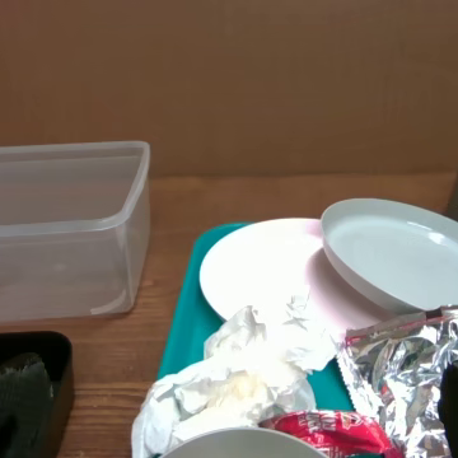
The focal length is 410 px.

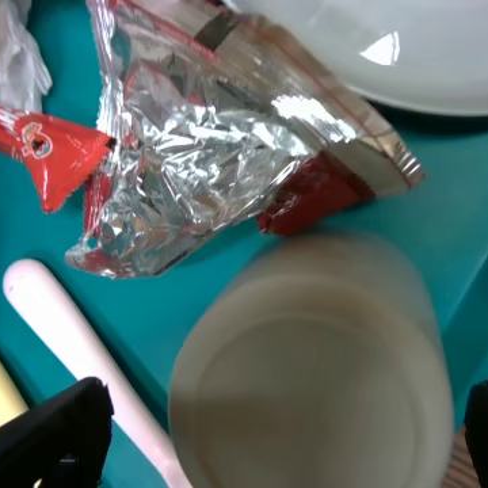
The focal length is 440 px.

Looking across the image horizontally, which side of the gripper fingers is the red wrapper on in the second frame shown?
Left
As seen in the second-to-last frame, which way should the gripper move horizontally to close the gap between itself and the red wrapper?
Right
